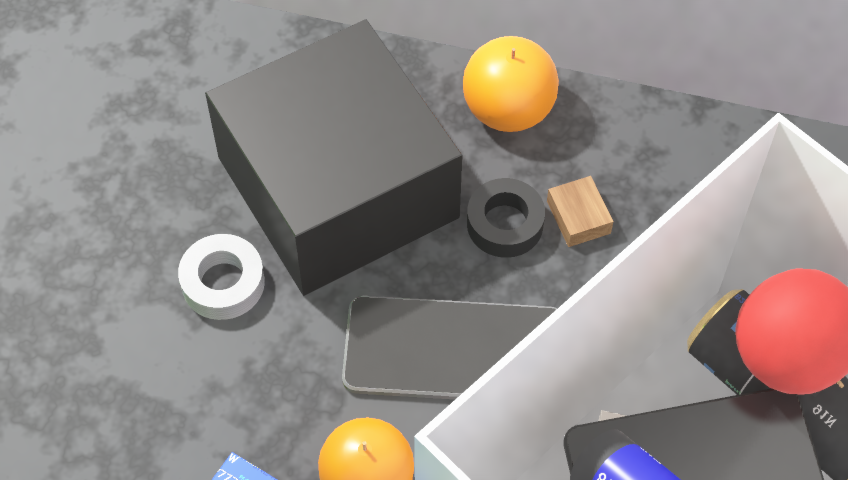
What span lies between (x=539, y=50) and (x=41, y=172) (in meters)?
0.383

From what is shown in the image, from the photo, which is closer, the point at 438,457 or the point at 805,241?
the point at 438,457

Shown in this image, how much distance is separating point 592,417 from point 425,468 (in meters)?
0.245

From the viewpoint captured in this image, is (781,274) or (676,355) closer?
(781,274)

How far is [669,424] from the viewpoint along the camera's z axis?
3.052 ft

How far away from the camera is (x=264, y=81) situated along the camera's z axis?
3.614 feet

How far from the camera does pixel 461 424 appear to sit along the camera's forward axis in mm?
859

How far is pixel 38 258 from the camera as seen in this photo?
3.705 feet

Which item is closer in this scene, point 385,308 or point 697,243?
point 697,243

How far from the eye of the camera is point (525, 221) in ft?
3.686

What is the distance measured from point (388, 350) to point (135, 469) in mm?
190

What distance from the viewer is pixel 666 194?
1.158 metres

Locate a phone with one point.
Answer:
(429, 343)

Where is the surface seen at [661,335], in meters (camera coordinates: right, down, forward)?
(0.164, 0.066, 1.073)

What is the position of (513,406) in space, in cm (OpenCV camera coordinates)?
(5.3, 9.8, 91.3)

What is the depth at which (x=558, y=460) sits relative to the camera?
3.443 feet

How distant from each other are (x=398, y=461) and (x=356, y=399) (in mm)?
88

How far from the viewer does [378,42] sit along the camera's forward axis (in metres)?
1.119
